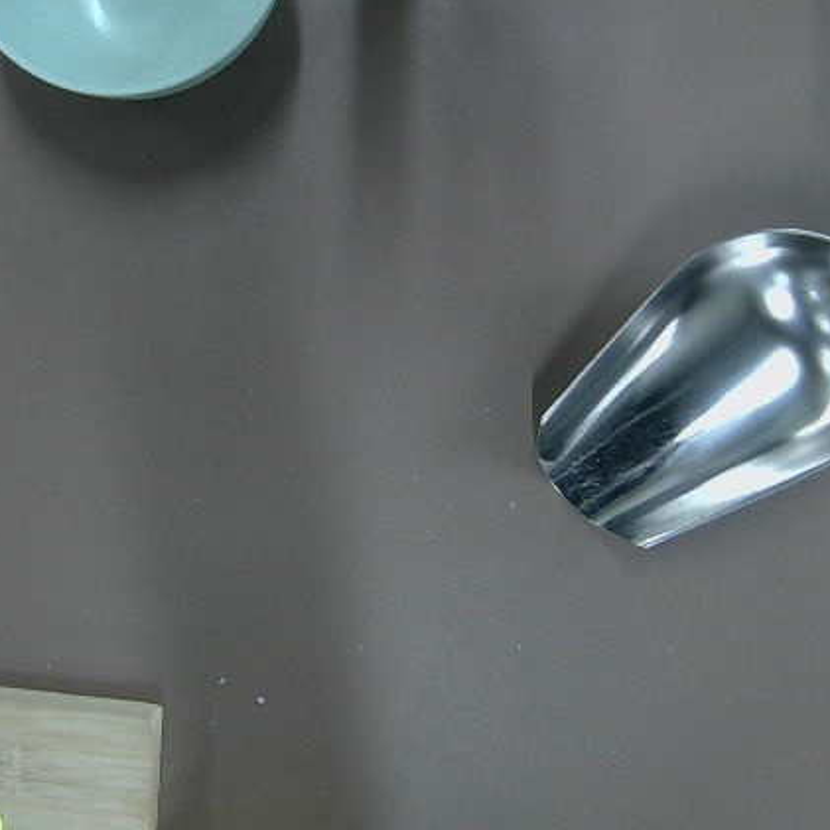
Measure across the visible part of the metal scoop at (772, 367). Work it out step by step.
Actual size ~ 9.5 cm
Endpoints: (716, 245), (818, 467)
Size in pixels = sqrt((818 - 716)**2 + (467 - 245)**2) = 244 px
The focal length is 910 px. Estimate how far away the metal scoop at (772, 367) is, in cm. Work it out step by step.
Distance from the camera = focal length * actual size / size in pixels = 910 * 9.5 / 244 = 35.4 cm
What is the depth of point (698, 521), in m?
0.37
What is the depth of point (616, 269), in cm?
38.8
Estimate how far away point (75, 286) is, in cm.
40.5
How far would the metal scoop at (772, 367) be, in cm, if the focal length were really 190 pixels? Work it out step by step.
Distance from the camera = focal length * actual size / size in pixels = 190 * 9.5 / 244 = 7.4 cm
